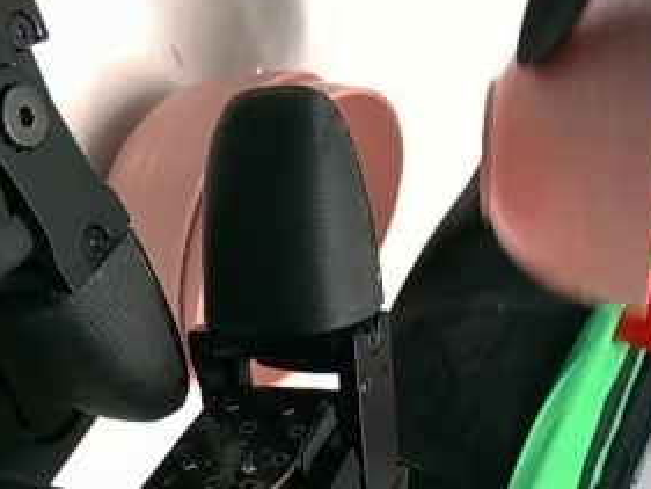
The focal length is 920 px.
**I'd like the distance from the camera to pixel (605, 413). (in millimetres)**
Estimated at 1036 millimeters.

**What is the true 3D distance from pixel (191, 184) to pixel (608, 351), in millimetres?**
Just about 737 millimeters.

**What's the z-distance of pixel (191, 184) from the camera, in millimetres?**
Depth: 295 millimeters.

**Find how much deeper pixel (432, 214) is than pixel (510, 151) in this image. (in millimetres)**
Roughly 344 millimeters.

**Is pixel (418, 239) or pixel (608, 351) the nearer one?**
It looks like pixel (418, 239) is nearer.

